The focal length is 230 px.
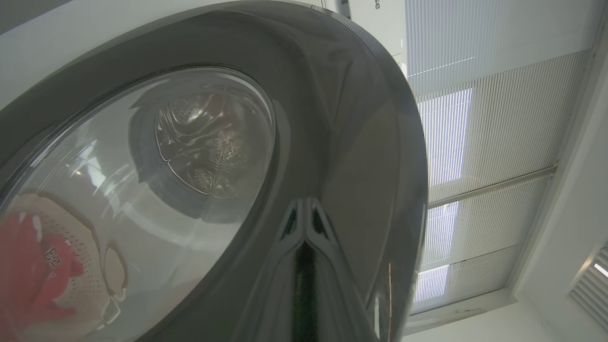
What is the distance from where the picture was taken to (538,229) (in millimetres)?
1843

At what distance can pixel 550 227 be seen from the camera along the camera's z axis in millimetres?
1789

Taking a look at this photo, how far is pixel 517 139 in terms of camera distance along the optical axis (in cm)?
146.8

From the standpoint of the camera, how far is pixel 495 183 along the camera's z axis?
1.616m

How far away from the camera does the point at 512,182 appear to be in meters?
1.627

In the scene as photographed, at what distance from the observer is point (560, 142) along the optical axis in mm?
1516

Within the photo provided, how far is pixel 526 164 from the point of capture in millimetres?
1570

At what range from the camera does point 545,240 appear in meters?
1.859
